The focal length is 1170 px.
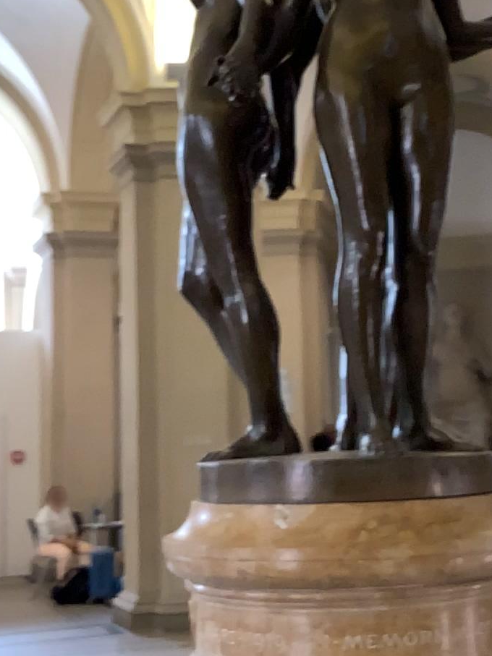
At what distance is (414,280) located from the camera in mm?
1631

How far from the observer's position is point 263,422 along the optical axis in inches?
66.4

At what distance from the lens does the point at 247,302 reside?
5.56ft

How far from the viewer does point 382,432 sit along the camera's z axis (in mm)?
1640

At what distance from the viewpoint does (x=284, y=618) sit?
4.96ft

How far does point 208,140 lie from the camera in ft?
5.52

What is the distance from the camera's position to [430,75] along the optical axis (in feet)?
5.25

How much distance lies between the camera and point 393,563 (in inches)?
57.5
